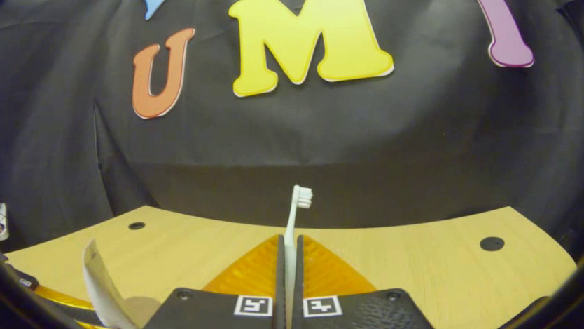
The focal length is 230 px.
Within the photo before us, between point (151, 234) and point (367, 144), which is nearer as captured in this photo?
point (367, 144)

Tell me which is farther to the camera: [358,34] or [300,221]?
[300,221]

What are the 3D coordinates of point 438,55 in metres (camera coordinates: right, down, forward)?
(0.274, -0.220, 0.302)

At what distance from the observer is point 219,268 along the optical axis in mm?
359

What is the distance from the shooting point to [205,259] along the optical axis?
1.266ft

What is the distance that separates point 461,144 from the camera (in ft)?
1.078

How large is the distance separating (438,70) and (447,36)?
3.55 inches

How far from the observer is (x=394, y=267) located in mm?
300

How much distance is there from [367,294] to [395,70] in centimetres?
40.8

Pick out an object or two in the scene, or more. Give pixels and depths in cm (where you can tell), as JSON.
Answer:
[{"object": "white toothbrush", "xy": [300, 200], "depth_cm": 19.7}, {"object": "tabletop", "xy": [435, 276], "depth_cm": 24.6}, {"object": "tube", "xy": [99, 290]}]

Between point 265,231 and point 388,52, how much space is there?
0.502 m

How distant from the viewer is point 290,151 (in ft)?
1.471

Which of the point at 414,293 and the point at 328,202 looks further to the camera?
the point at 328,202

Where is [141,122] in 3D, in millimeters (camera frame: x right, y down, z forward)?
(-508, -145, 617)

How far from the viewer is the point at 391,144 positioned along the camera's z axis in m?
0.377

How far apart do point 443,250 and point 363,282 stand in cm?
33.3

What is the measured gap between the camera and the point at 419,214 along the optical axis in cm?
39.8

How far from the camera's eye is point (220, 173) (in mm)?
514
